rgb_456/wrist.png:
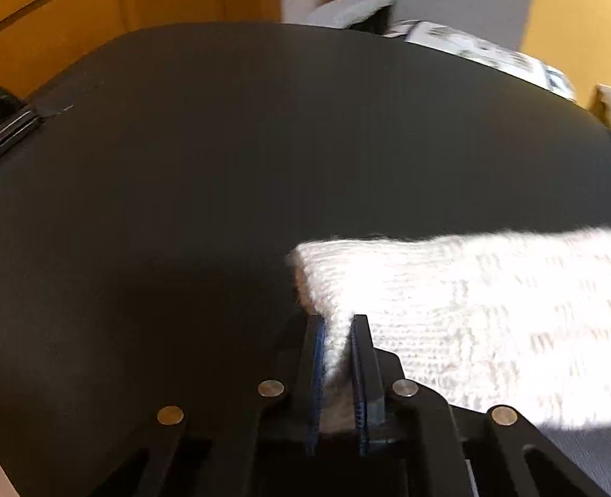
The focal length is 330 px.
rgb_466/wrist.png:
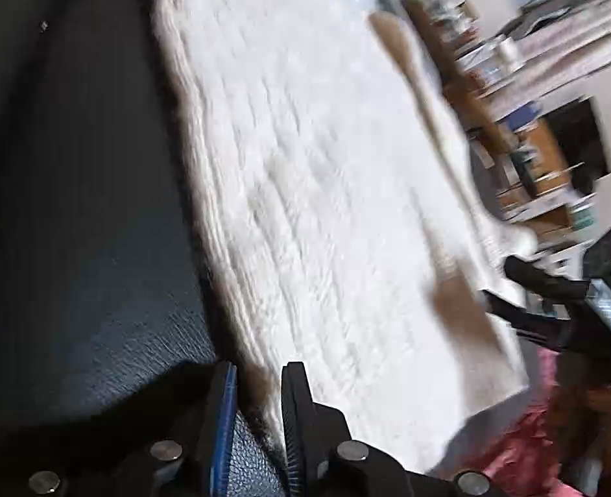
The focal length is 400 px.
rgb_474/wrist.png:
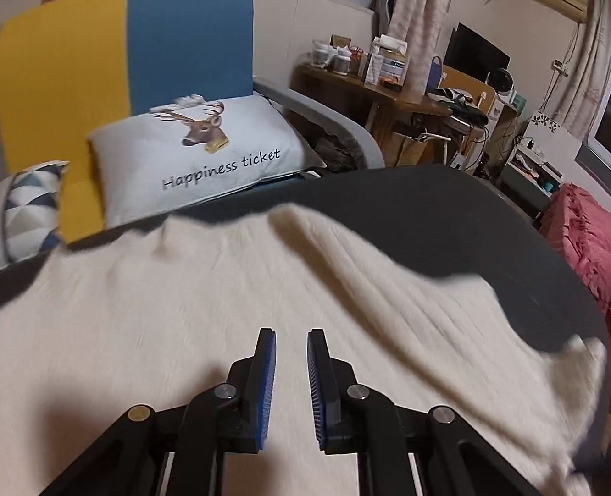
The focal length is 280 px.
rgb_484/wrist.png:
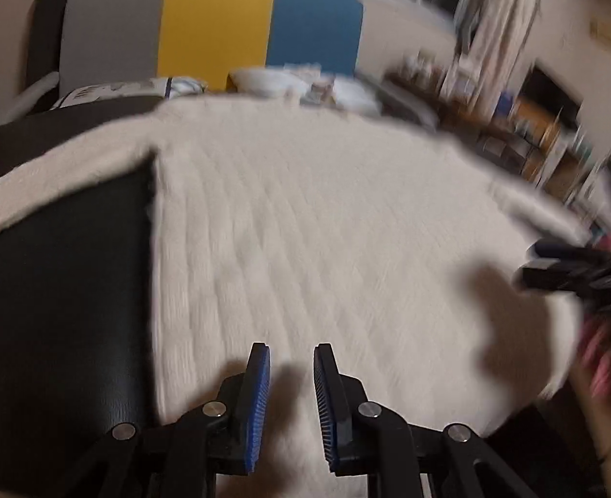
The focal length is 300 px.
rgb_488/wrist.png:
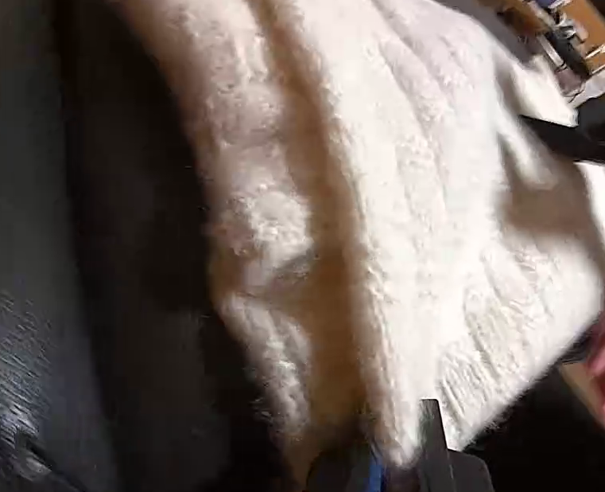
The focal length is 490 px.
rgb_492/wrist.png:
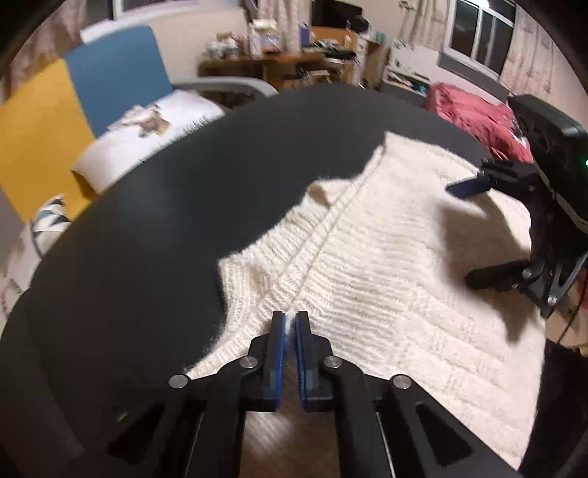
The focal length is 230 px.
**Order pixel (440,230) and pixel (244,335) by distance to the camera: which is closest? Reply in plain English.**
That would be pixel (244,335).

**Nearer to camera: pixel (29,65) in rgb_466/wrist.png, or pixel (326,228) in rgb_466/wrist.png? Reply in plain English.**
Pixel (29,65) in rgb_466/wrist.png, it seems.

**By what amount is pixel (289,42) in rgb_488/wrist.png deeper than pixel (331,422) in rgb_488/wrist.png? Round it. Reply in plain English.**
Depth difference is 4 cm.

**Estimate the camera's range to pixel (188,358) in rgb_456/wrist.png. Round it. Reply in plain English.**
Close to 14 cm.

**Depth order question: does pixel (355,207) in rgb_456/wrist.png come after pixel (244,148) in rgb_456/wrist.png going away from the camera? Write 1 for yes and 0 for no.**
0

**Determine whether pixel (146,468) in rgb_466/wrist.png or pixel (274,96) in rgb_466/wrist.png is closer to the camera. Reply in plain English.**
The nearer one is pixel (146,468) in rgb_466/wrist.png.

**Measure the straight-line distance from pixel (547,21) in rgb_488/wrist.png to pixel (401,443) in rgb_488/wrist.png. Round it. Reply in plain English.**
It's about 204 cm.

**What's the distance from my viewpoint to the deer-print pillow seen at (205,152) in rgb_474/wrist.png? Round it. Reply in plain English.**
54 cm.

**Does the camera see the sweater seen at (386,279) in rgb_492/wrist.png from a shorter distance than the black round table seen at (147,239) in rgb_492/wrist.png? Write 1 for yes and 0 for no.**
1

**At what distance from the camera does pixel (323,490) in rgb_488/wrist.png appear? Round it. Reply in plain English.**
Close to 8 cm.

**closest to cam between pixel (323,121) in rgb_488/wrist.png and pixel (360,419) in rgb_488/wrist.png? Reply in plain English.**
Should be pixel (360,419) in rgb_488/wrist.png.

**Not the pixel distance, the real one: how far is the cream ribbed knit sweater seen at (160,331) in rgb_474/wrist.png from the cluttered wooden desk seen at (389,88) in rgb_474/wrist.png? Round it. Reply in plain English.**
Looks like 117 cm.

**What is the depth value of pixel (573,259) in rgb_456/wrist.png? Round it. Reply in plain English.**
The camera is 15 cm from pixel (573,259) in rgb_456/wrist.png.

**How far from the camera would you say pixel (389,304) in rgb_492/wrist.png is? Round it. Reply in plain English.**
Close to 11 cm.

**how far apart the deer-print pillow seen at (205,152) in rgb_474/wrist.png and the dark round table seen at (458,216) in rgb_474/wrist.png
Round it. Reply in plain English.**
Around 49 cm, point to point.

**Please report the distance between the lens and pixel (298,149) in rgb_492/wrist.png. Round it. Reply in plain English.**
Estimated at 26 cm.

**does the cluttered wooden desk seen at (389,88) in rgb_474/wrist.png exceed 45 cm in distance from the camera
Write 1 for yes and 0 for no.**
1

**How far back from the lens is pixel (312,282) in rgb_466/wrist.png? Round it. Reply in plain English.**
16 cm or so.

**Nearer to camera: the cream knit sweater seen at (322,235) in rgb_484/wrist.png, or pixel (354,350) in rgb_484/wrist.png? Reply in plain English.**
Should be pixel (354,350) in rgb_484/wrist.png.

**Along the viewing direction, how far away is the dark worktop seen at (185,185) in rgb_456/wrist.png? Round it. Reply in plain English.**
Close to 21 cm.

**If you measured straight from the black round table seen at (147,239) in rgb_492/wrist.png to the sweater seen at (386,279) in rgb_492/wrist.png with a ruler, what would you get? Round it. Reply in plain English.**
Roughly 20 cm in a straight line.

